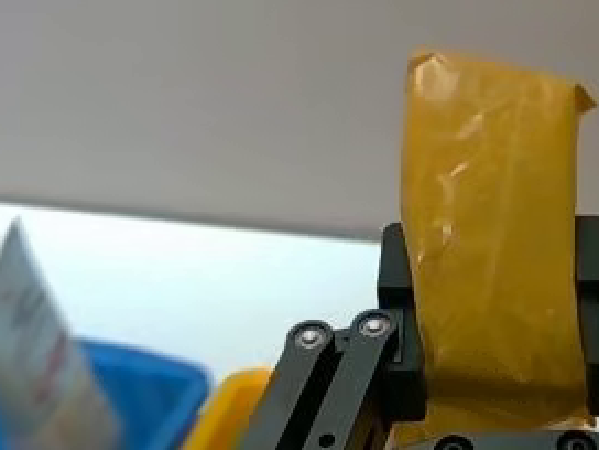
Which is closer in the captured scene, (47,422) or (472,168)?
(472,168)

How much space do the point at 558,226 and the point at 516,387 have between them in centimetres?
3.0

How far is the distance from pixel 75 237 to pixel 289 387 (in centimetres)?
59.4

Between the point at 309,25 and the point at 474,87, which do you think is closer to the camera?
the point at 474,87

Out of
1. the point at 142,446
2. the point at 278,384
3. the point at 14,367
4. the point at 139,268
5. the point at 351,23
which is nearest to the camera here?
the point at 278,384

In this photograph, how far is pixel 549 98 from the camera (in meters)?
0.159

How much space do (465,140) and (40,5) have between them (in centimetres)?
53.3

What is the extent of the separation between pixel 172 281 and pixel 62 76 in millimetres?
172

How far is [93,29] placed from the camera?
0.632 metres

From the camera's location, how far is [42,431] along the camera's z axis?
38.5 cm

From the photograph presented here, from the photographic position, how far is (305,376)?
149mm

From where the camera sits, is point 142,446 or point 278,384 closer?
point 278,384

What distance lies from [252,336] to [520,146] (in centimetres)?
43.5

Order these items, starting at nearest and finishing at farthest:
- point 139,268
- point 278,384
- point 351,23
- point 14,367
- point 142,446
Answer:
point 278,384 < point 14,367 < point 142,446 < point 351,23 < point 139,268

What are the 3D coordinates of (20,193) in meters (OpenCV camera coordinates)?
(-0.224, -0.028, 0.762)

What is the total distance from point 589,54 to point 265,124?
0.776 feet

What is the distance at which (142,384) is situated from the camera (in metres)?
0.467

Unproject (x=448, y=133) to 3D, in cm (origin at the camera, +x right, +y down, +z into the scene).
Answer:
(2.8, -1.7, 16.0)

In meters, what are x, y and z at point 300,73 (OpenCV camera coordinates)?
(0.002, -0.101, 0.585)

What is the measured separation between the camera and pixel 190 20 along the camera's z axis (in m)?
0.596

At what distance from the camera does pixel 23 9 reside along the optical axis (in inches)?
24.92

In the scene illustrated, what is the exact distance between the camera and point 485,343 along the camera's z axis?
0.151 m

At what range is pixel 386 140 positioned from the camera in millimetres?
586
